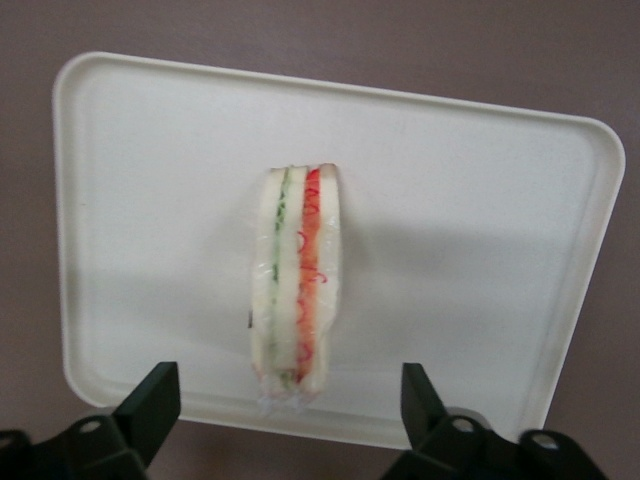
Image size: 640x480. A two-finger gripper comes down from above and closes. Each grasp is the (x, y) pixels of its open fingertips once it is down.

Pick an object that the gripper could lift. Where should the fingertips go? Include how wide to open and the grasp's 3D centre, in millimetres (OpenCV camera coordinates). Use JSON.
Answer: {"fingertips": [[241, 283], [355, 291]], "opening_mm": 70, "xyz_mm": [-15, 26, 237]}

